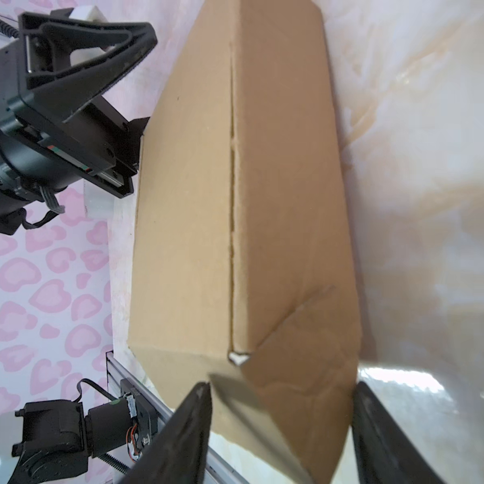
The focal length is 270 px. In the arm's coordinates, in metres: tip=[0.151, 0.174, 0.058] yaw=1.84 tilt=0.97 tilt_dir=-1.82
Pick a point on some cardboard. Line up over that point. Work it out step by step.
Cardboard: pixel (243, 274)
Spot straight below the gripper: (274, 398)
Error right in the image: about 0.004 m
Error up in the image: about 0.041 m
Image right, in the arm's axes = (cos(yaw), sin(yaw)) = (cos(1.84), sin(1.84)) = (-0.266, 0.964)
Image up, in the arm's axes = (-sin(yaw), cos(yaw)) = (-0.964, -0.266)
Move = error right * image right + error up * image up = 0.004 * (-0.266, 0.964) + 0.041 * (-0.964, -0.266) = (-0.041, -0.007) m
Goal = tip + move = (0.151, 0.174) + (-0.041, -0.007) = (0.110, 0.167) m
Distance to move = sqrt((-0.041)^2 + (-0.007)^2) = 0.042 m
Lined up already (within 0.02 m)? 0.042 >= 0.02, so no
